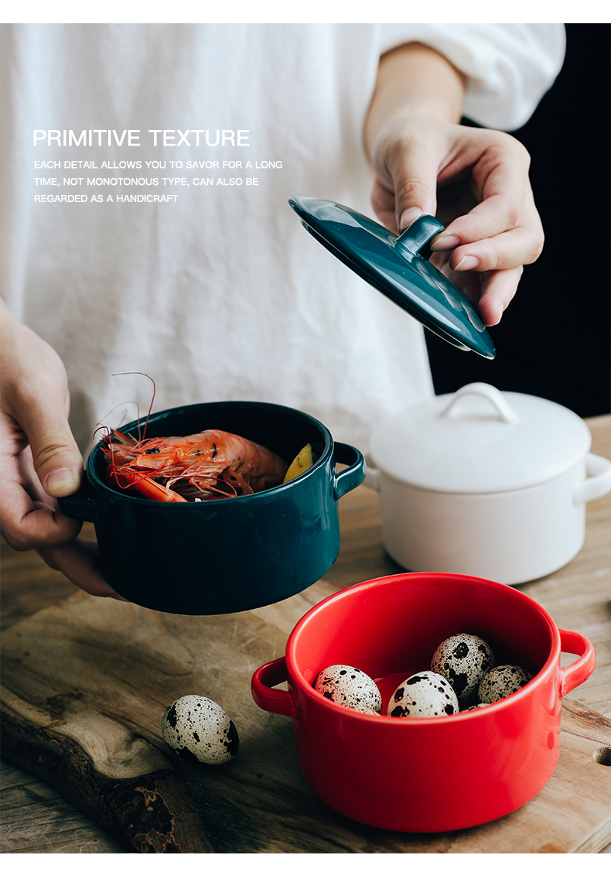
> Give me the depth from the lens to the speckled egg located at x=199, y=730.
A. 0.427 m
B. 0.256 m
A.
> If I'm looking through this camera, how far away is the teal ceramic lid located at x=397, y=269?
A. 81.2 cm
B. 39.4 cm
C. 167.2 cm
B.
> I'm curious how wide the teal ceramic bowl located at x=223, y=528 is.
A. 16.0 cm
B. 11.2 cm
B.
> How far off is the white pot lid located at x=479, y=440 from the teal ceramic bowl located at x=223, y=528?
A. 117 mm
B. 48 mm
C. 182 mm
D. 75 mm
C.
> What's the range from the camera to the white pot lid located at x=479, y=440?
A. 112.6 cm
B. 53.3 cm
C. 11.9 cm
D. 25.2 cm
B.
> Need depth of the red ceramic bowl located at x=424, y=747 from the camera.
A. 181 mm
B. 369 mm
B.
